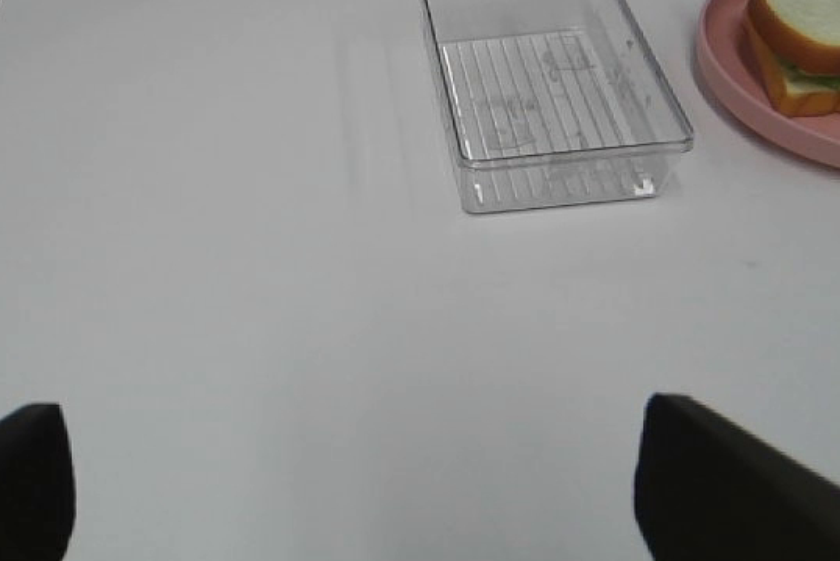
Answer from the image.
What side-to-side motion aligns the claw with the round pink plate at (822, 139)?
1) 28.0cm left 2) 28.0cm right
2
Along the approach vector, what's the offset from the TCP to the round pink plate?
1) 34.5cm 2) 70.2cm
1
